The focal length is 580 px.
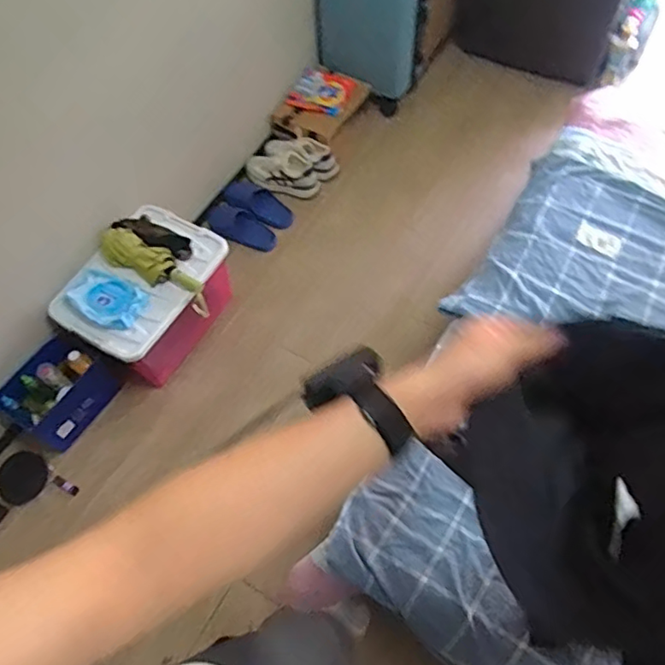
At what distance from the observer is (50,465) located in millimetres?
1577

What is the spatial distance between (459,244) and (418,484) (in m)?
0.941

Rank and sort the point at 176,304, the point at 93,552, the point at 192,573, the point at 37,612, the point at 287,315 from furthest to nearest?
1. the point at 287,315
2. the point at 176,304
3. the point at 192,573
4. the point at 93,552
5. the point at 37,612

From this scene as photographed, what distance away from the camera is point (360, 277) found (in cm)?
178.0

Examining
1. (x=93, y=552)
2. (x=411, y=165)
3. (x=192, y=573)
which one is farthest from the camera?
(x=411, y=165)

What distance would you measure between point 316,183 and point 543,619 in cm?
144.5

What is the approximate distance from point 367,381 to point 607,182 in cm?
124.2

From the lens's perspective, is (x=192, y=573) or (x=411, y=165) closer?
(x=192, y=573)

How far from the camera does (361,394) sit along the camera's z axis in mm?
447

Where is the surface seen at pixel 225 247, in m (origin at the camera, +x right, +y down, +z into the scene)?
(-0.293, -0.232, 1.580)

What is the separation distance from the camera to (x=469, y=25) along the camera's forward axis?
2027 mm

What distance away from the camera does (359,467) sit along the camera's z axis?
1.441 feet

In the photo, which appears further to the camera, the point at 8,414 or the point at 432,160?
the point at 432,160

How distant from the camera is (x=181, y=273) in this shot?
1531mm

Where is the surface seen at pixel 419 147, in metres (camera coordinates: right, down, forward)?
(0.304, -0.649, 2.026)

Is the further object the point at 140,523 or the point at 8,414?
the point at 8,414

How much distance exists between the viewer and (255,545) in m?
0.409

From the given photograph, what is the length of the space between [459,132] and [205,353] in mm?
1161

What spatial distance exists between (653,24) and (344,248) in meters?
1.401

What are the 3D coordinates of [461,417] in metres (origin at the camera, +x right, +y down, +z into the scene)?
(0.104, 0.068, 0.463)

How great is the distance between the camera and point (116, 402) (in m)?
1.650

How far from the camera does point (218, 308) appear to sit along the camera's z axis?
5.411 ft

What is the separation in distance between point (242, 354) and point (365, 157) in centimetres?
81.7
